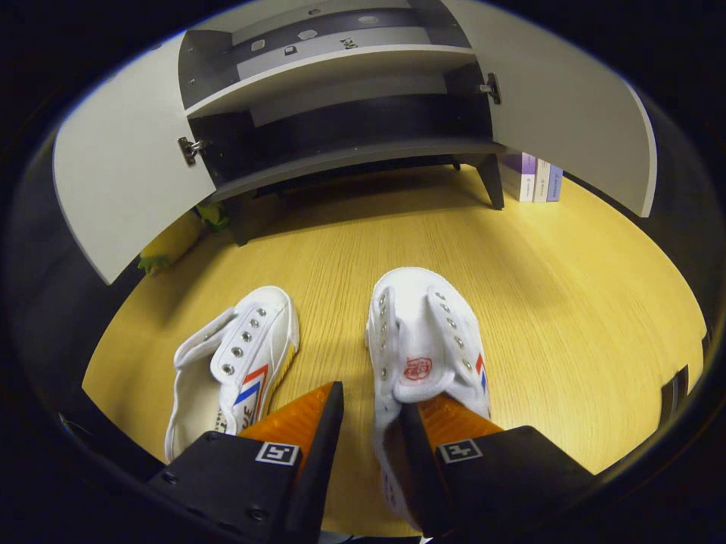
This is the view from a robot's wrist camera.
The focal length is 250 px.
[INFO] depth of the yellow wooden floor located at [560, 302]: 193 mm
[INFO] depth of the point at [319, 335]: 237 mm
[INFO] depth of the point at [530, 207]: 345 mm
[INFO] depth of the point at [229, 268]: 380 mm
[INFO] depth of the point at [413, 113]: 459 mm
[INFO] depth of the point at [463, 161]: 320 mm
